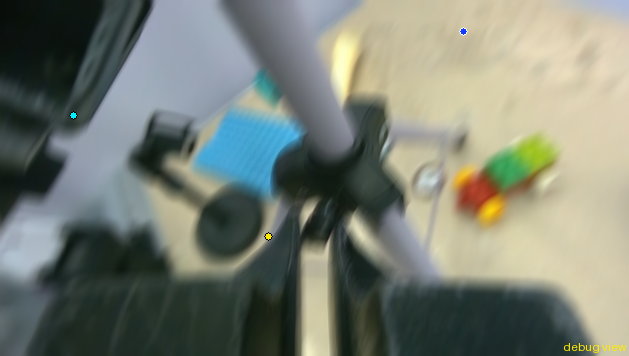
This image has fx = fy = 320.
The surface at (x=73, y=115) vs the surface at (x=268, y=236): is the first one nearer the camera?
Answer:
Yes
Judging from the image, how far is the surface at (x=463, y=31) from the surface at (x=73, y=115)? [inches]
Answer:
Looks like 22.5 inches.
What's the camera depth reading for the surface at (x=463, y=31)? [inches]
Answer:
Depth: 20.2 inches.
